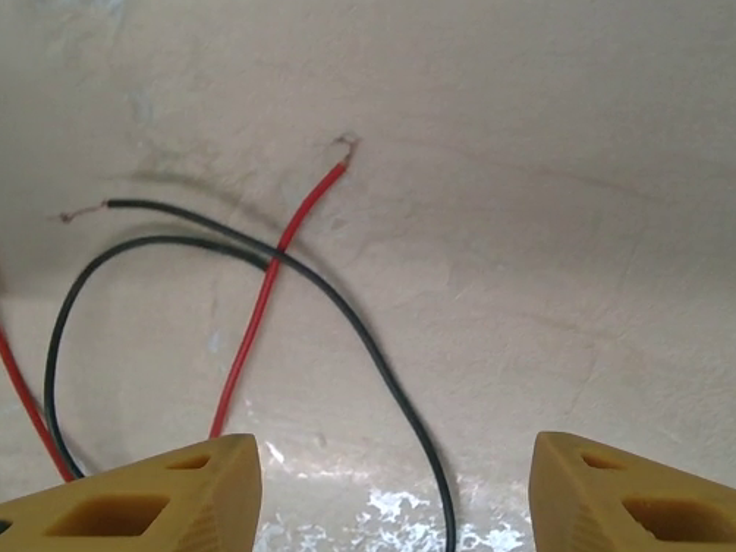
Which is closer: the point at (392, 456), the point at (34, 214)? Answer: The point at (392, 456).
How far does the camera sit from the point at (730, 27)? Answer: 15.4 centimeters.
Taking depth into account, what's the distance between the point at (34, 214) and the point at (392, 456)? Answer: 16.4 centimeters.
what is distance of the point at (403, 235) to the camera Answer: 18.6 centimeters.
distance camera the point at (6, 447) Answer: 23.9 centimeters.
